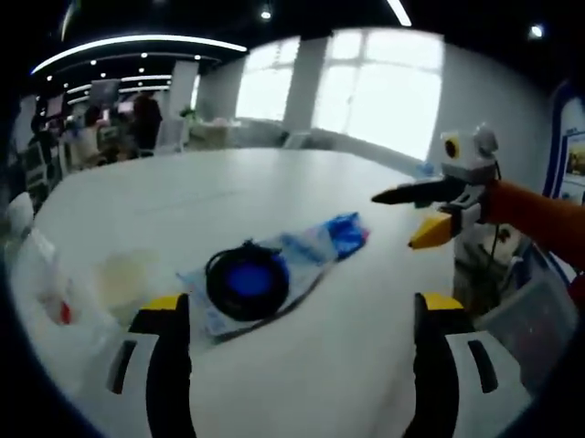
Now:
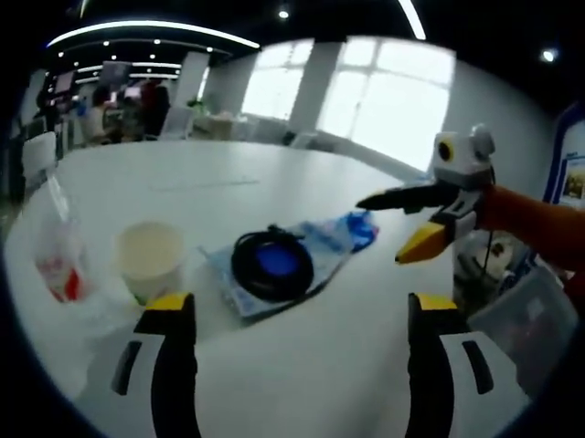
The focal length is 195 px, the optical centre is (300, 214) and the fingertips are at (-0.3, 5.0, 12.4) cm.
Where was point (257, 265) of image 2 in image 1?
[229, 284]
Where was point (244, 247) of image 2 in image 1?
[217, 267]
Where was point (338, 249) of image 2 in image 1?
[318, 260]
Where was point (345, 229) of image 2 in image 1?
[328, 237]
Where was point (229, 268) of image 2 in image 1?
[204, 288]
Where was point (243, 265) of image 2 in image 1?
[216, 285]
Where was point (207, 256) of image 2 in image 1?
[183, 279]
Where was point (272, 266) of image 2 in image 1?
[244, 285]
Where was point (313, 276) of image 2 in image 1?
[288, 292]
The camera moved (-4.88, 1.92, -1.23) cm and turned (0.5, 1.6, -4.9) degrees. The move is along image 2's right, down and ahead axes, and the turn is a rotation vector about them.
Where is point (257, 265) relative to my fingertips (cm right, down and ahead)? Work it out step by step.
In image 1: (229, 284)
Lens distortion: too large to triangulate
Depth ≈ 22.7 cm
Right of the camera ≈ -5.3 cm
Down from the camera ≈ 6.3 cm
From the fingertips = (right, down, depth) - fingertips = (-5.3, 6.3, 22.7) - (-0.3, 5.0, 12.4) = (-5.0, 1.3, 10.3) cm
Would the fingertips close on that exact spot? no
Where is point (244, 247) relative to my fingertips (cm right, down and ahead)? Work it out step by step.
In image 1: (217, 267)
Lens distortion: too large to triangulate
Depth ≈ 24.8 cm
Right of the camera ≈ -7.4 cm
Down from the camera ≈ 4.4 cm
From the fingertips = (right, down, depth) - fingertips = (-7.4, 4.4, 24.8) - (-0.3, 5.0, 12.4) = (-7.1, -0.6, 12.4) cm
Would the fingertips close on that exact spot? no
